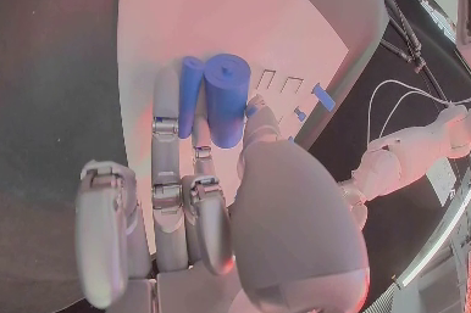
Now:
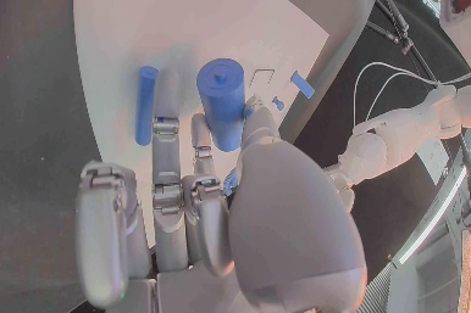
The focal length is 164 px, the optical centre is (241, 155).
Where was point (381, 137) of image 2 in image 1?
[395, 153]
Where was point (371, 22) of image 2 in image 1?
[385, 40]
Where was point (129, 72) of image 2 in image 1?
[169, 60]
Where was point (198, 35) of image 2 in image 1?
[238, 35]
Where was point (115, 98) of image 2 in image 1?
[150, 85]
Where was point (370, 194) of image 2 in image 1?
[379, 214]
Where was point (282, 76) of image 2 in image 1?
[306, 86]
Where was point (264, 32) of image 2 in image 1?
[295, 40]
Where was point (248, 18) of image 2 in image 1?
[283, 25]
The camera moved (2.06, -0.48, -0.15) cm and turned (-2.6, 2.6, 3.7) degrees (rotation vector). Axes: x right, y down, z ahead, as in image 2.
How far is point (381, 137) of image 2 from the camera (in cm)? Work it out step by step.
In image 1: (395, 153)
Lens distortion: too large to triangulate
Depth by eye ≈ 31.1 cm
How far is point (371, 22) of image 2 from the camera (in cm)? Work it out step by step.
In image 1: (385, 40)
Lens distortion: too large to triangulate
Depth by eye ≈ 47.8 cm
